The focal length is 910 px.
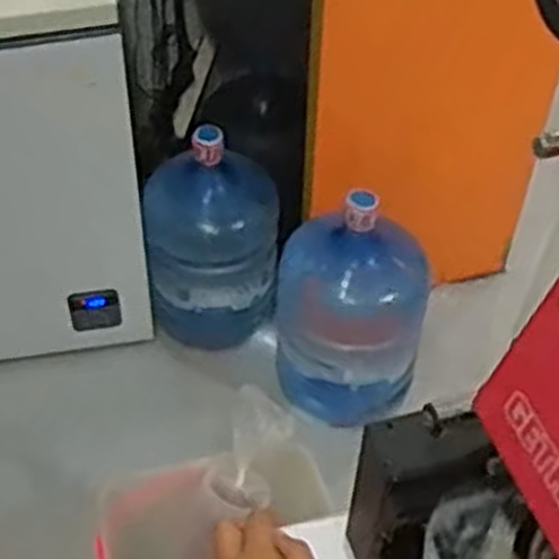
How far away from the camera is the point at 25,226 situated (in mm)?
1706

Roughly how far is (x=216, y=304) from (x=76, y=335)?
0.29 meters

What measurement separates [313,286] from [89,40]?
627 millimetres

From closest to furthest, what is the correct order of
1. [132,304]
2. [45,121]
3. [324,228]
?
[45,121] < [324,228] < [132,304]

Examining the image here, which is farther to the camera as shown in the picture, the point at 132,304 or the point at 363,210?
the point at 132,304

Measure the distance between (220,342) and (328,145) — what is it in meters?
0.48

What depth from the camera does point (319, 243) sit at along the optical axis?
1.68 meters

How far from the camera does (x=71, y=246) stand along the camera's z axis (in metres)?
1.75

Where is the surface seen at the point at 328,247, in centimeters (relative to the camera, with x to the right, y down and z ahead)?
(8.3, -6.0, 166.7)

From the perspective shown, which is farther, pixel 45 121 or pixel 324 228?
pixel 324 228

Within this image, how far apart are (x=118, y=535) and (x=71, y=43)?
2.478 ft

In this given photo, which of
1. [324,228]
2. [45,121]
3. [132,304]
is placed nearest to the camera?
[45,121]

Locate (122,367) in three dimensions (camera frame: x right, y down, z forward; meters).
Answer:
(-0.310, 0.172, 1.779)

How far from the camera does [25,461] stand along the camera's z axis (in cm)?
168.6

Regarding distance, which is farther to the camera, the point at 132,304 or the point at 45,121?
the point at 132,304

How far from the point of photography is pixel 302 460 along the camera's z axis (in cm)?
129.9

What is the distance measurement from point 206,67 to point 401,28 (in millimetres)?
700

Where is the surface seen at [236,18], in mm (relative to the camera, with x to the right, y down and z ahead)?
(-98, -601, 2050)

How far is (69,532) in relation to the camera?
1.65 meters

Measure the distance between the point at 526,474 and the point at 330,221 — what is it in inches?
46.89

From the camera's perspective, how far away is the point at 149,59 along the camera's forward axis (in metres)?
2.06

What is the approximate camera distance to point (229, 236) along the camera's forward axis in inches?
68.44

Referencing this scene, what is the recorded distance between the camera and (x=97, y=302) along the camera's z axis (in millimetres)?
1779
